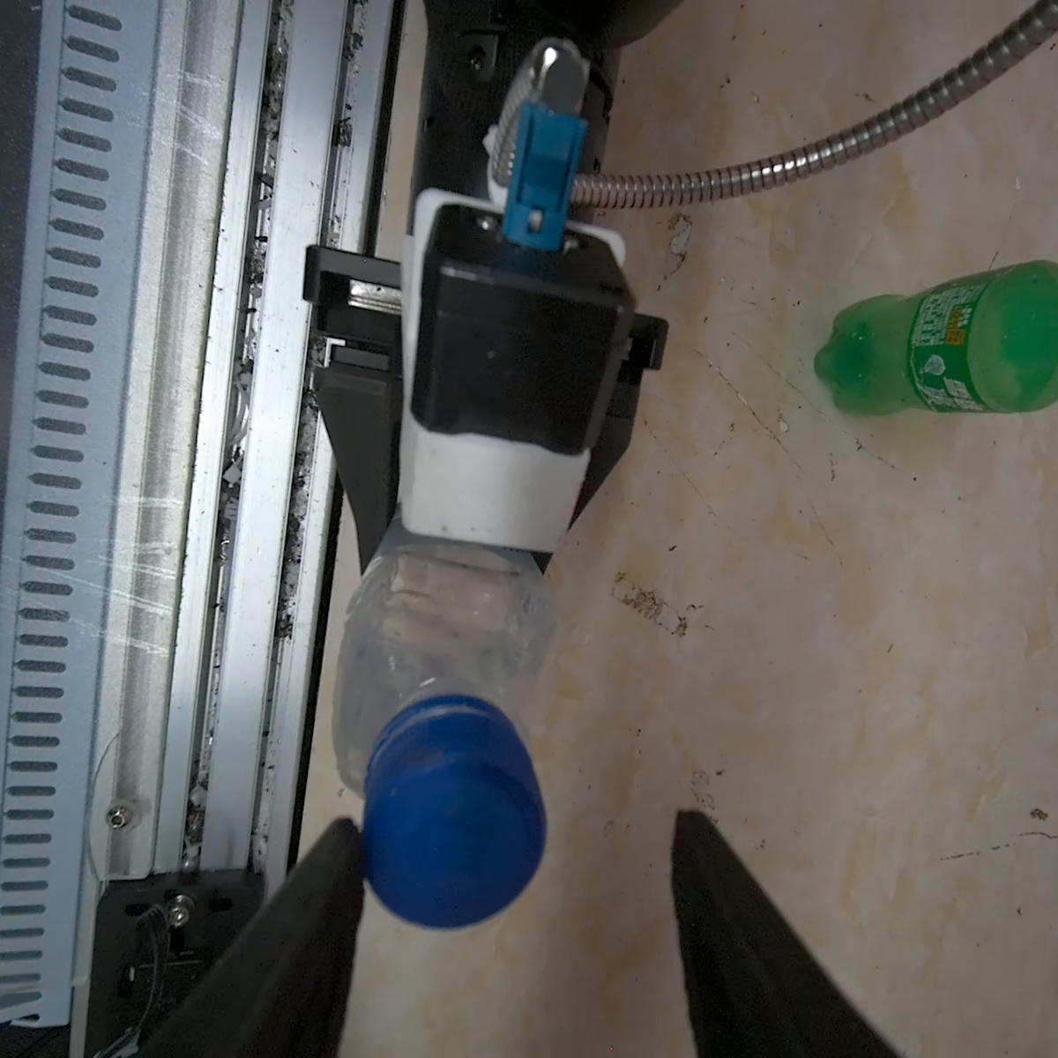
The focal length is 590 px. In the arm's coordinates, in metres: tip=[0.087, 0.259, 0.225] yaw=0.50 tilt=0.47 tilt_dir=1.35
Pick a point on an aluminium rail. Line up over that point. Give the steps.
Aluminium rail: pixel (182, 458)
Where the gripper would land: (519, 848)
Gap right in the picture ~ -0.090 m
Gap up in the picture ~ 0.055 m
Picture right, in the arm's axes = (cos(yaw), sin(yaw)) = (cos(0.50), sin(0.50)) = (0.878, 0.479)
Picture up, in the arm's axes = (-sin(yaw), cos(yaw)) = (-0.479, 0.878)
Move = gap right * picture right + gap up * picture up = -0.090 * (0.878, 0.479) + 0.055 * (-0.479, 0.878) = (-0.105, 0.005) m
Target = tip + move = (0.087, 0.259) + (-0.105, 0.005) = (-0.018, 0.264) m
Length of the move = sqrt((-0.105)**2 + 0.005**2) = 0.105 m
Lined up before the move (within 0.02 m)? 0.105 >= 0.02, so no
